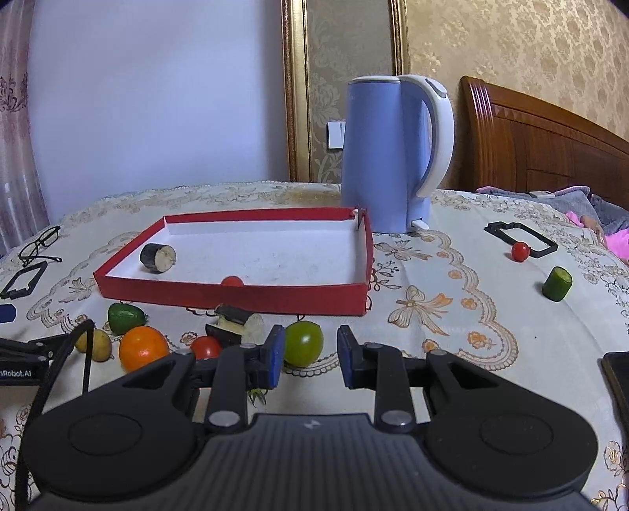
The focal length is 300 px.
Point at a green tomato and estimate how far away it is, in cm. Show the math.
Position in the image: (304, 336)
Opposite edges: (303, 366), (305, 320)
Apparent size = √((305 − 303)² + (366 − 320)²) = 46 px
Real size ≈ 3.4 cm
Depth = focal length × real size / apparent size = 300 × 3.4 / 46 = 22.2 cm
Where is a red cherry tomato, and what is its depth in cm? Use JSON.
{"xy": [521, 250], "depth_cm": 32.8}
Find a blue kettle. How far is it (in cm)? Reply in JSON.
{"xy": [394, 166], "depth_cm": 38.4}
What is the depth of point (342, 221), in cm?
41.5
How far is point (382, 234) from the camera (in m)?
0.42
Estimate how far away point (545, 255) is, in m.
0.34
